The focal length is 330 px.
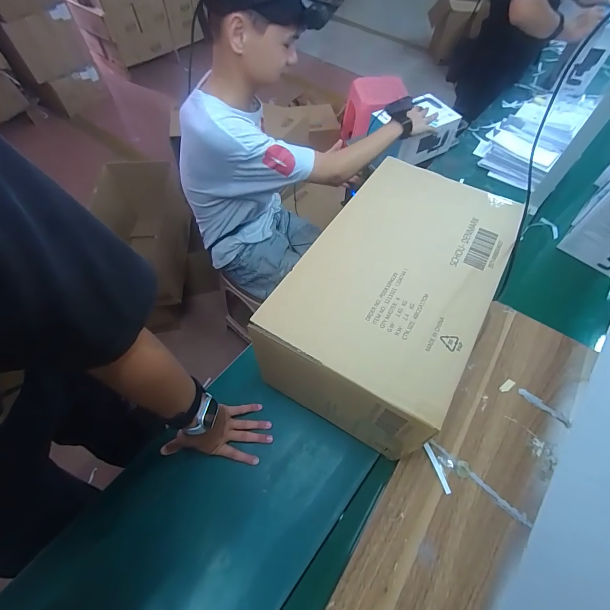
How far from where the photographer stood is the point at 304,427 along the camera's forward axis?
0.636 metres

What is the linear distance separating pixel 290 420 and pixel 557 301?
814mm

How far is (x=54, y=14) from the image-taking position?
182.2 centimetres

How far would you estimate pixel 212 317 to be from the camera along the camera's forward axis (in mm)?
1518

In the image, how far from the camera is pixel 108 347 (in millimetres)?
320

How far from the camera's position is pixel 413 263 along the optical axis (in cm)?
53.3

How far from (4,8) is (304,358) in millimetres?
2546

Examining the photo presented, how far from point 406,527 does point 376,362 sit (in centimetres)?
29.5

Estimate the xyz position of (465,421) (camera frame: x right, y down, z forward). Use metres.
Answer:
(0.306, 0.222, 0.618)

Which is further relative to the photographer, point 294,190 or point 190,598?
point 294,190

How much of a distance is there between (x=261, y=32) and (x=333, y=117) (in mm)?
1380

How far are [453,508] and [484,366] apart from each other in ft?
0.902

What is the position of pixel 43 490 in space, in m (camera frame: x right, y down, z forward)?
(-0.483, 0.343, 0.615)

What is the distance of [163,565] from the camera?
538mm

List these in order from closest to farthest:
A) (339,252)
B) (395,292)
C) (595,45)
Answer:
(395,292) → (339,252) → (595,45)

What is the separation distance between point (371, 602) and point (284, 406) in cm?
32.5

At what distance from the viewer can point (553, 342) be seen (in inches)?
27.83

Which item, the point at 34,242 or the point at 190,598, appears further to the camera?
the point at 190,598

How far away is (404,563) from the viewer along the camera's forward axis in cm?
50.2

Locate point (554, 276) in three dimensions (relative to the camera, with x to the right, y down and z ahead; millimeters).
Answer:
(699, -81, 903)

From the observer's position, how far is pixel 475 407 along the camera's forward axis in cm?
63.0

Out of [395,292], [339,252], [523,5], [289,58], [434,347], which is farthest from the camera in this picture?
[523,5]

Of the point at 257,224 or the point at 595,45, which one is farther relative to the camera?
the point at 595,45
